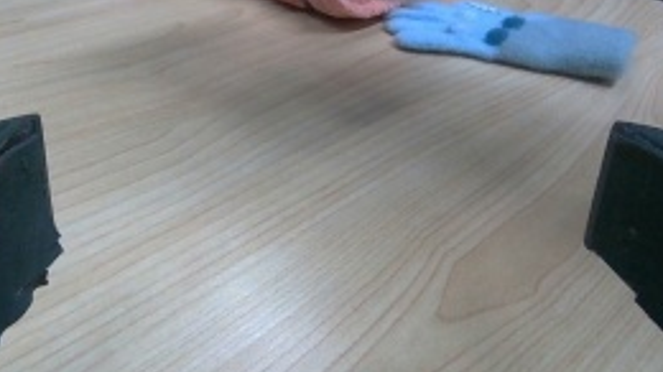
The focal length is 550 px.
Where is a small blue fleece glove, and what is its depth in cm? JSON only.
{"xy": [539, 42], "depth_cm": 29.4}
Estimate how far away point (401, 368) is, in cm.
14.3
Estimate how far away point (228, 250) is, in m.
0.176
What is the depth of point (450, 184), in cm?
20.9
